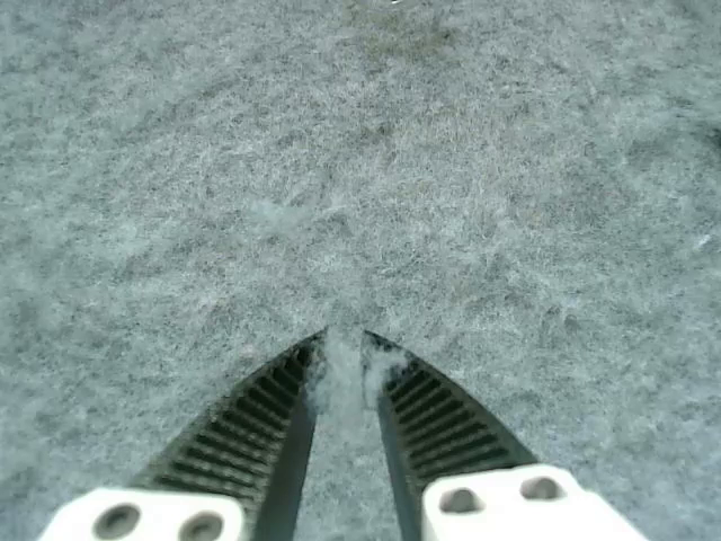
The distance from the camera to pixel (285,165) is 182 mm.
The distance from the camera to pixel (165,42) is 195 mm.
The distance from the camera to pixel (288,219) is 176 mm.
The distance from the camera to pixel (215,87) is 190 mm.
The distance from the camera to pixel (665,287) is 177 mm.
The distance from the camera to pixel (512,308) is 171 mm.
